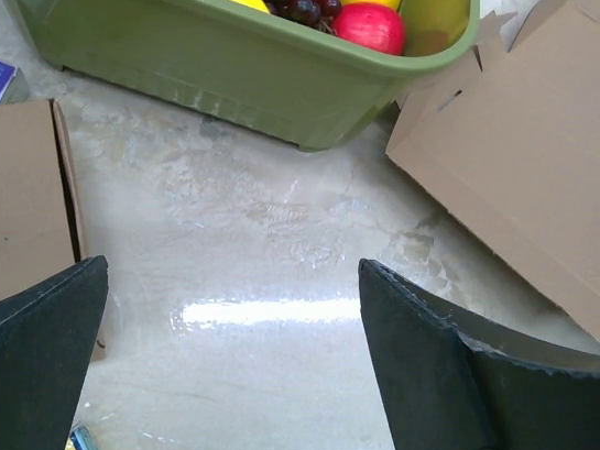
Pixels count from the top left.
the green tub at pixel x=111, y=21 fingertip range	9.2 in.
